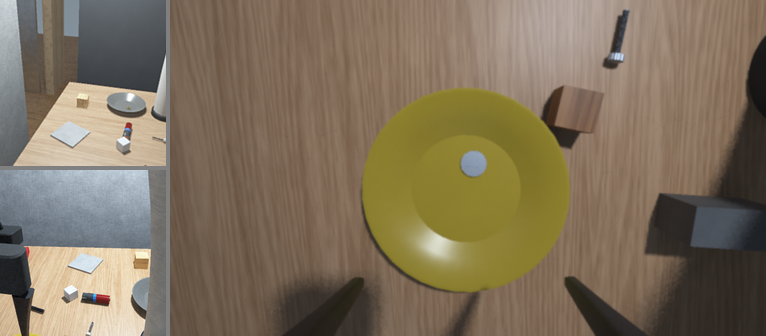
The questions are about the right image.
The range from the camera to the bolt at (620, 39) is 0.230 metres.
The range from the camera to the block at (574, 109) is 0.217 metres.
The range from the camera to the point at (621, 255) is 0.261 metres.
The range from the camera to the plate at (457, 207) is 0.255 metres.
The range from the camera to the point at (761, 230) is 0.211 metres.
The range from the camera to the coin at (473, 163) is 0.247 metres.
